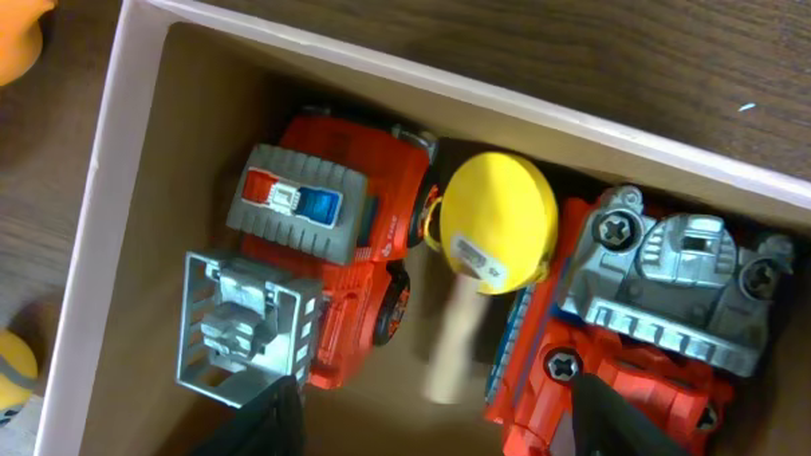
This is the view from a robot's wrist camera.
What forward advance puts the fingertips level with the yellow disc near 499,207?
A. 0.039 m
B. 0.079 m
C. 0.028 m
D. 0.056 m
B. 0.079 m
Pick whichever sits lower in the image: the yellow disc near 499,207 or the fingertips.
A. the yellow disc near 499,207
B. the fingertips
B. the fingertips
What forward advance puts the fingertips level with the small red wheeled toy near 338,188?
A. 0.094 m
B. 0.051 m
B. 0.051 m
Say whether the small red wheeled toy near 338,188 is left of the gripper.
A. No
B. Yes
B. Yes
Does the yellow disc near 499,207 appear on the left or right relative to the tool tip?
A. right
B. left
A. right
